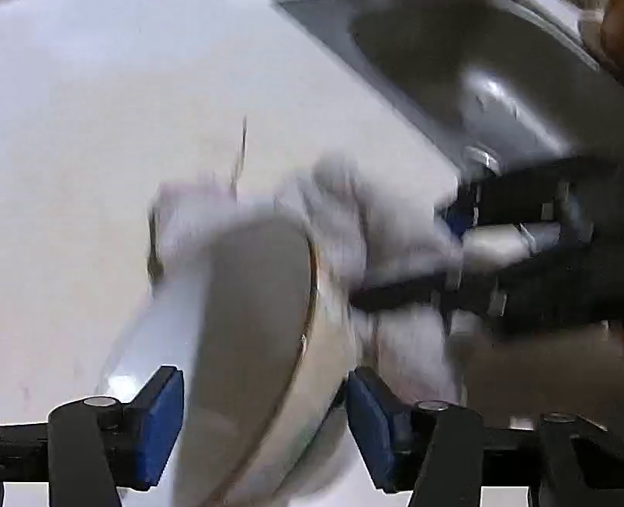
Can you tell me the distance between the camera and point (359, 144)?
1.260 ft

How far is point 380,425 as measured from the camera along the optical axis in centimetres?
10.6

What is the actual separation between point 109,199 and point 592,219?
0.237 m

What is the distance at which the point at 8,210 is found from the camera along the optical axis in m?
0.265

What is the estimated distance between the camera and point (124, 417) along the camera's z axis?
10.0 cm

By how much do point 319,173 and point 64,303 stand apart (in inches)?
6.27

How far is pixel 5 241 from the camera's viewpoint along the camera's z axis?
25.5 cm

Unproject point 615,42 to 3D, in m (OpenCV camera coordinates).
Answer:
(0.406, -0.272, 0.656)

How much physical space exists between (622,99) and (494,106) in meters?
0.172

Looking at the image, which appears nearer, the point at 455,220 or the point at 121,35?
the point at 455,220

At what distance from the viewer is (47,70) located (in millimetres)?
334

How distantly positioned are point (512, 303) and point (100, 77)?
0.281m

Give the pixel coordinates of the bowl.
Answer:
(249, 359)

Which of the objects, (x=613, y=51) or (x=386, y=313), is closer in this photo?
(x=386, y=313)

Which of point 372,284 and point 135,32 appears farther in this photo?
point 135,32

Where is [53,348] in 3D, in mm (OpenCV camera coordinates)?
(-112, 42, 233)

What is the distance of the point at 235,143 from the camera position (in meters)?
0.347

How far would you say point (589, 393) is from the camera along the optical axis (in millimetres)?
319
